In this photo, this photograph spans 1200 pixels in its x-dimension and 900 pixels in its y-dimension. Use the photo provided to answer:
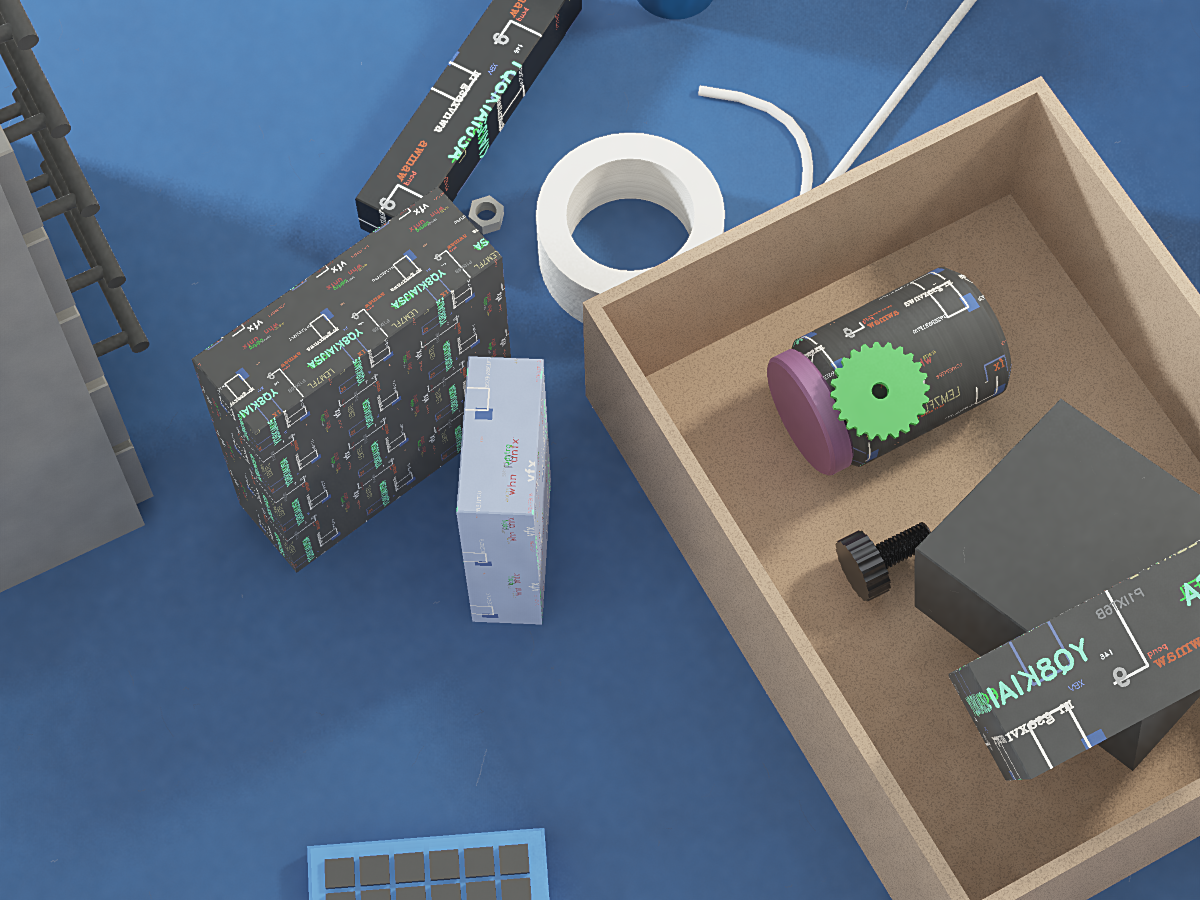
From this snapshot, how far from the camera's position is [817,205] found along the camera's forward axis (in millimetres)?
1514

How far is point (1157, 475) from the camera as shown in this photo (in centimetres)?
144.3

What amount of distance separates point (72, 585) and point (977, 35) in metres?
0.66

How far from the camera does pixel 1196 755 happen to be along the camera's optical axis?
1.50m

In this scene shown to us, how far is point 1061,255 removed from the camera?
1.61m

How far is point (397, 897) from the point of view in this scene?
1.45 metres

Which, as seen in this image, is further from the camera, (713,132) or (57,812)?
(713,132)

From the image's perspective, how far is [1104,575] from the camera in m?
1.42

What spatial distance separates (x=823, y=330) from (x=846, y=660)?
18.8 centimetres

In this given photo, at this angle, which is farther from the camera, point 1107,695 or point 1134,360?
point 1134,360

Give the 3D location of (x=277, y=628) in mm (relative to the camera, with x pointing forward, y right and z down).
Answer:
(1534, -184, 102)

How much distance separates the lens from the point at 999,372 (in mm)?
1529

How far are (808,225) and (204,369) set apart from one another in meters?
0.36

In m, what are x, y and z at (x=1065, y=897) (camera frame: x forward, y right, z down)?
(1.421, 0.246, 0.237)

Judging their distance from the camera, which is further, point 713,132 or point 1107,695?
point 713,132

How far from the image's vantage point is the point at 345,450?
1463 millimetres

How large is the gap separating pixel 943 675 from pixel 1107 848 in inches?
7.35
